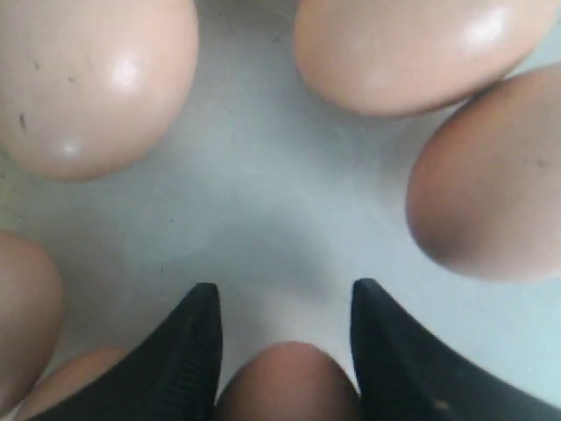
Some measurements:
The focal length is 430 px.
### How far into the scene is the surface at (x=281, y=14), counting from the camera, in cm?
12.4cm, roughly.

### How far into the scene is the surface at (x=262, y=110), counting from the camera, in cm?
12.8cm, roughly.

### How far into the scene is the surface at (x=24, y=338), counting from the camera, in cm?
10.3cm, roughly.

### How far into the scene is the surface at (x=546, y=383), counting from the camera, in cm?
13.5cm, roughly.

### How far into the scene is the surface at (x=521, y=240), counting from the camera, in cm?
8.6cm, roughly.

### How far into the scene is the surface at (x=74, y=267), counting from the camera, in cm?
13.5cm, roughly.

